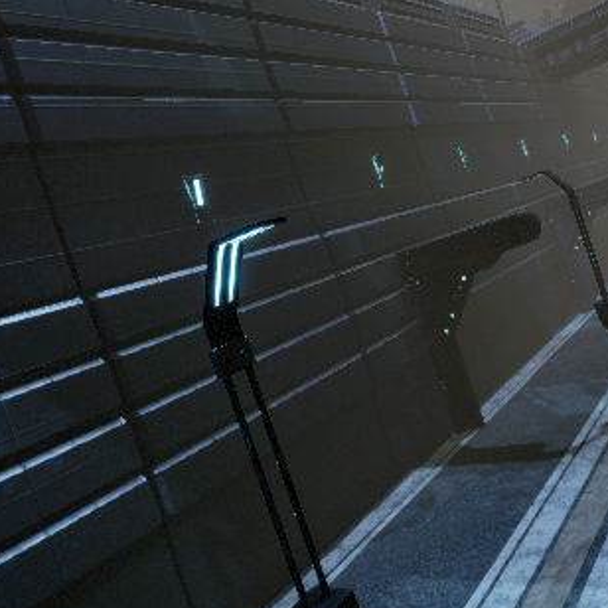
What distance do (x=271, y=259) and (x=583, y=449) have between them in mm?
7412

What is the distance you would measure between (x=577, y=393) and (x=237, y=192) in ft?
33.1

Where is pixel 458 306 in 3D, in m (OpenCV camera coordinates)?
(3.91, 0.06, 15.62)

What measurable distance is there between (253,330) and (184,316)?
5.12ft

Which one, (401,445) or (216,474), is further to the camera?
(401,445)

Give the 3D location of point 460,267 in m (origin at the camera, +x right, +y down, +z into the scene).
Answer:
(3.88, -0.91, 15.30)

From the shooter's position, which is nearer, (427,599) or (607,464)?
(427,599)

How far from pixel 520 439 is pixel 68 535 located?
9.91 m

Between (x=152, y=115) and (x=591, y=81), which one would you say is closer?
(x=152, y=115)

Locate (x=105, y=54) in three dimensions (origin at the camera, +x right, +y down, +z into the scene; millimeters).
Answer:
(-3366, -4281, 10864)

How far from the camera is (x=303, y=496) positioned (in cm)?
1226

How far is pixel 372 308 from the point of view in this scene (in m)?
14.9

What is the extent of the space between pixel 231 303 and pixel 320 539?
8.44 metres

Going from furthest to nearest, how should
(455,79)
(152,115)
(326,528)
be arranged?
1. (455,79)
2. (326,528)
3. (152,115)

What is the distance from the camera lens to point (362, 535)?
1244cm

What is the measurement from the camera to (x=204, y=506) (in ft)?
34.8

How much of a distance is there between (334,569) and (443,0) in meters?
21.5

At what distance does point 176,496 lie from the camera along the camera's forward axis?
10.0m

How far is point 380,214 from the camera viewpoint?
16.8 metres

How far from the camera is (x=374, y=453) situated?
556 inches

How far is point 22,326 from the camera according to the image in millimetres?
8874

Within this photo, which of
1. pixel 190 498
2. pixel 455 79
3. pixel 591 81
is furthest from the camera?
pixel 591 81

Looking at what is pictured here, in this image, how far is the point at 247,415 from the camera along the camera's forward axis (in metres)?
11.5
